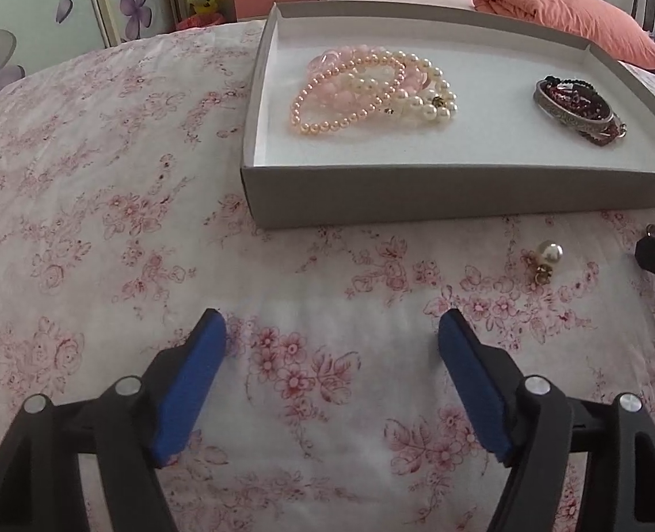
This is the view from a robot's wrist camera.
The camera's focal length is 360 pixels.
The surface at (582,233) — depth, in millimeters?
147 mm
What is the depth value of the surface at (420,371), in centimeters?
11.8 cm
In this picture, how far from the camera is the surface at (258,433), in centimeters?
10.6 cm
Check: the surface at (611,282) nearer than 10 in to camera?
yes
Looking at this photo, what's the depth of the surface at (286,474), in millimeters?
99 mm
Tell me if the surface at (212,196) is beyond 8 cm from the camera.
yes
